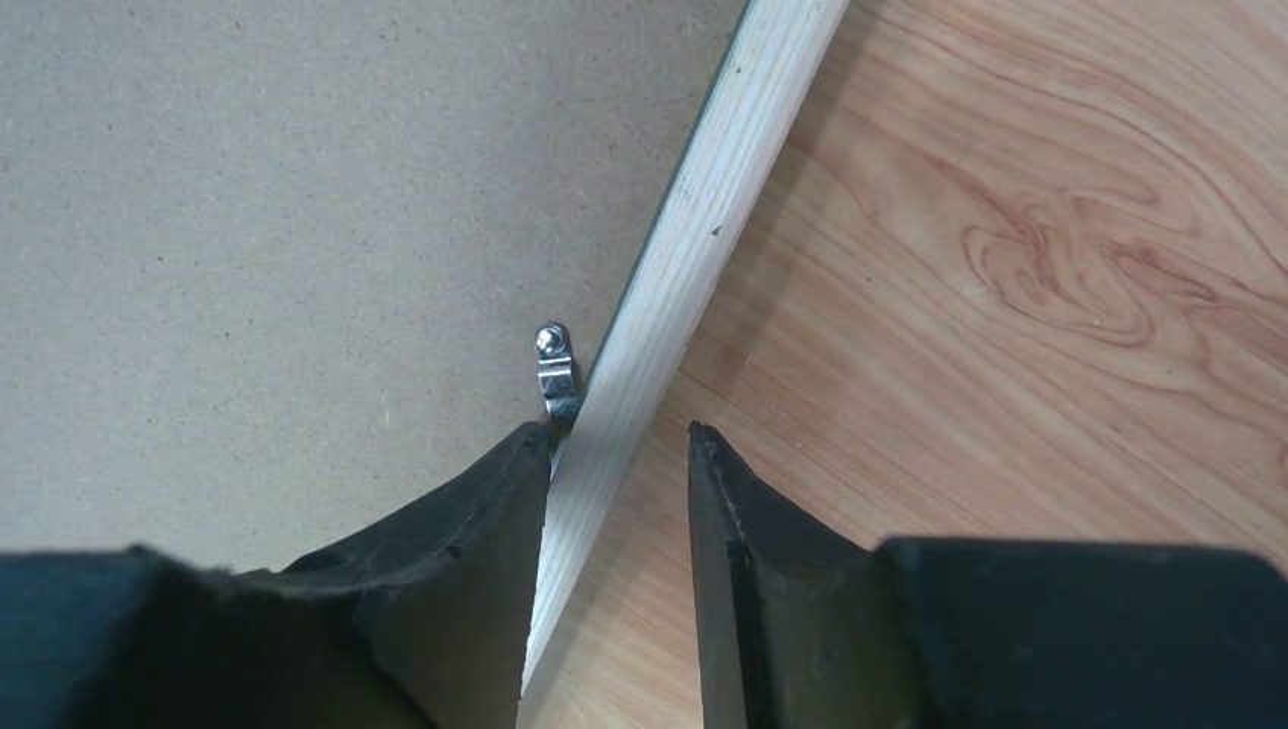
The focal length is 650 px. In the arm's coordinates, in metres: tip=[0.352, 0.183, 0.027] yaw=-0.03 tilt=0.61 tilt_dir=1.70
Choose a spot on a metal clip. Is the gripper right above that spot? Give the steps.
Metal clip: pixel (552, 342)
Where the gripper would land: (611, 439)
Offset right in the image ≈ -0.014 m
Offset up in the image ≈ 0.022 m
Image right, in the arm's axes = (cos(yaw), sin(yaw)) = (cos(-0.03), sin(-0.03)) = (1.000, -0.030)
Image up, in the arm's axes = (-sin(yaw), cos(yaw)) = (0.030, 1.000)
Move = offset right · image right + offset up · image up = -0.014 · (1.000, -0.030) + 0.022 · (0.030, 1.000) = (-0.013, 0.022) m
New position = tip + move = (0.352, 0.183) + (-0.013, 0.022) = (0.339, 0.205) m
Distance to move = √((-0.013)² + 0.022²) = 0.026 m
Lined up (within 0.02 m)? 0.026 ≥ 0.02, so no
